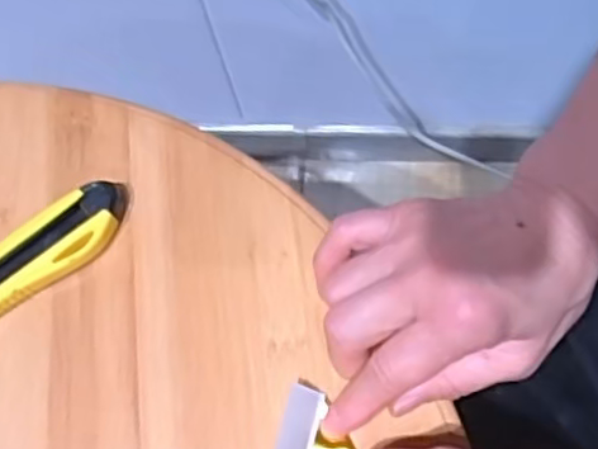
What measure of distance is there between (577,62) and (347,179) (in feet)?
1.119

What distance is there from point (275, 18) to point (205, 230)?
0.367m

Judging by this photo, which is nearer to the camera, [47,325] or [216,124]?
[47,325]

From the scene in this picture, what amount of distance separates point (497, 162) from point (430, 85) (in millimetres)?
195

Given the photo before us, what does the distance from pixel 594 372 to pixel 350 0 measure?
0.419 meters

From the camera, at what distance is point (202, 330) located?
0.388 metres

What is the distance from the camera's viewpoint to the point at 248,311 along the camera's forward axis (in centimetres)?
38.9

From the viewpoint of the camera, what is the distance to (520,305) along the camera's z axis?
318 mm

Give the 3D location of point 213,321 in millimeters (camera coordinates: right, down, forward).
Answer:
(-42, 47, 388)

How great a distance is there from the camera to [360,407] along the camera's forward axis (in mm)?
348

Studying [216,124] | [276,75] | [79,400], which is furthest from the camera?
[216,124]

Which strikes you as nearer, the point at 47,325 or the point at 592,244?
the point at 592,244

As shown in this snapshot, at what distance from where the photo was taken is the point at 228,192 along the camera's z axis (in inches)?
16.34

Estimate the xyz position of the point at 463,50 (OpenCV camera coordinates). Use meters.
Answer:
(0.164, -0.173, 0.736)

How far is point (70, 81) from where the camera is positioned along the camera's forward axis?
85.4 cm

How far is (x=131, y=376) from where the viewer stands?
38.7cm

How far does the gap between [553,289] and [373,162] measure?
648 mm

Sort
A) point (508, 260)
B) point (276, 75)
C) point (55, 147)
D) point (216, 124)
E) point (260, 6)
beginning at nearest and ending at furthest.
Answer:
point (508, 260)
point (55, 147)
point (260, 6)
point (276, 75)
point (216, 124)

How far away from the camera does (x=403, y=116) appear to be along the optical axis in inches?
34.03

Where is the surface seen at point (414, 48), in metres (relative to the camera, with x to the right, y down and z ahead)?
(0.117, -0.176, 0.745)

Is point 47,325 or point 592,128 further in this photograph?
point 47,325

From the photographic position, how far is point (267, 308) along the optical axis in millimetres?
388

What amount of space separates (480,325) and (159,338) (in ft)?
0.533
